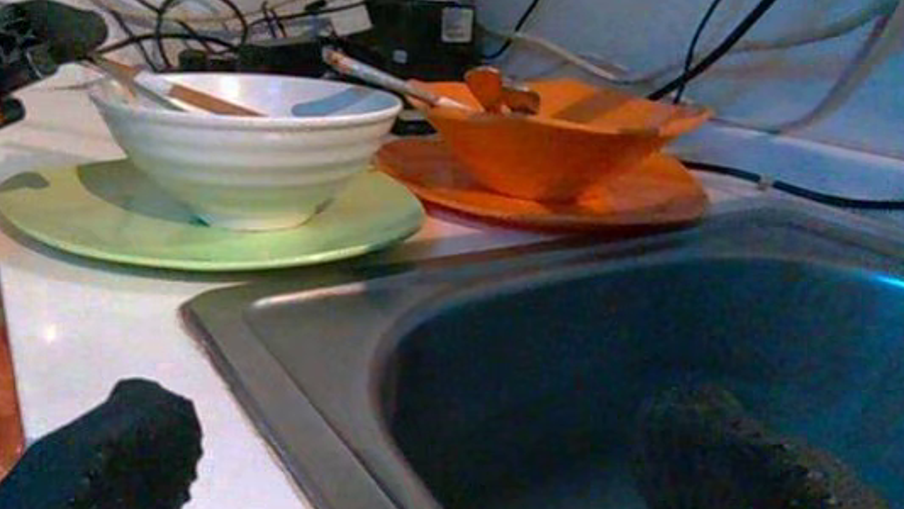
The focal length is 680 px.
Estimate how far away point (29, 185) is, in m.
0.40
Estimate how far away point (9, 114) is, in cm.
32.4
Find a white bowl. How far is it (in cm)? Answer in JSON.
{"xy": [246, 172], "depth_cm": 33.6}
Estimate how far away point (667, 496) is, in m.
0.09
